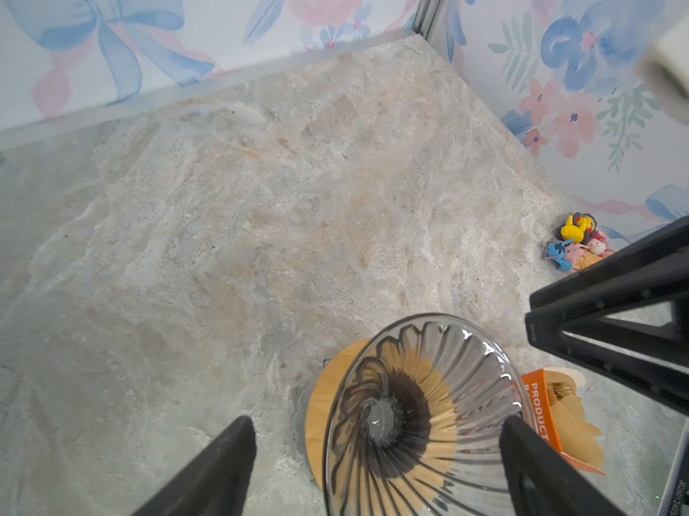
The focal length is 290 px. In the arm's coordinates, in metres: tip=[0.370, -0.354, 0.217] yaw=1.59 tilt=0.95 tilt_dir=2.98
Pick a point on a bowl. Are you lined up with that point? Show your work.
Bowl: pixel (421, 403)
Spot straight below the gripper: (324, 422)
Offset right in the image ≈ 0.054 m
Offset up in the image ≈ 0.012 m
Image right, in the arm's axes = (cos(yaw), sin(yaw)) = (cos(1.59), sin(1.59)) = (-0.019, 1.000)
Image up, in the arm's axes = (-sin(yaw), cos(yaw)) = (-1.000, -0.019)
Move = offset right × image right + offset up × image up = 0.054 × (-0.019, 1.000) + 0.012 × (-1.000, -0.019) = (-0.013, 0.054) m
Target = tip + move = (0.370, -0.354) + (-0.013, 0.054) = (0.357, -0.300) m
Length of the move = √((-0.013)² + 0.054²) = 0.056 m
Lined up (within 0.02 m)? 0.056 ≥ 0.02, so no
